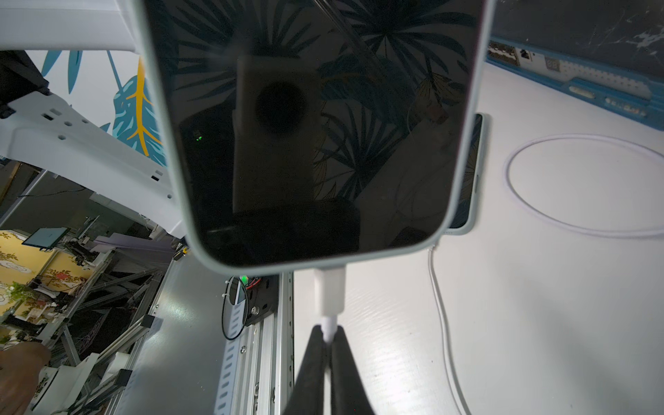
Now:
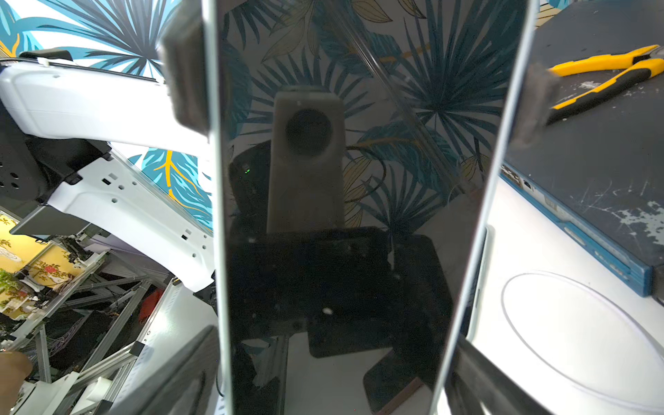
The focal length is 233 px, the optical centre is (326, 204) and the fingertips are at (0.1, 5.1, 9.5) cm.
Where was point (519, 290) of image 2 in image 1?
[524, 164]
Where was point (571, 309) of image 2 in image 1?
[583, 164]
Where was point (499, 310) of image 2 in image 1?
[506, 188]
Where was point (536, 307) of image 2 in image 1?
[544, 174]
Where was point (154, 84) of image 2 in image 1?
out of view
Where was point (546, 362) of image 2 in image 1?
[558, 221]
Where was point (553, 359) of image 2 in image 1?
[565, 216]
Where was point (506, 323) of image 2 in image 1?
[515, 198]
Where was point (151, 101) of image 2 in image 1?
out of view
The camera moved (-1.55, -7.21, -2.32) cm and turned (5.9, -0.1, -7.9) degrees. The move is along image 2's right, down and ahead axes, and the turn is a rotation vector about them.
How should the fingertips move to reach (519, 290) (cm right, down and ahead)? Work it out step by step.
Same point in image 1: (524, 164)
Lens distortion: small, but non-square pixels can throw off triangulation
Depth ≈ 24.9 cm
Right of the camera ≈ 20.7 cm
Down from the camera ≈ 8.6 cm
Offset = (right, down, depth) - fingertips = (20.7, 8.6, 24.9) - (0.1, 5.1, 9.5) = (20.6, 3.5, 15.4) cm
Between the fingers? no
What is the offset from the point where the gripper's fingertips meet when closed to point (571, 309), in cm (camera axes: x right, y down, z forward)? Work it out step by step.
Same point in image 1: (583, 164)
Lens distortion: small, but non-square pixels can throw off triangulation
Depth ≈ 21.7 cm
Right of the camera ≈ 22.9 cm
Down from the camera ≈ 9.1 cm
Offset = (right, down, depth) - fingertips = (22.9, 9.1, 21.7) - (0.1, 5.1, 9.5) = (22.8, 4.0, 12.2) cm
Between the fingers? no
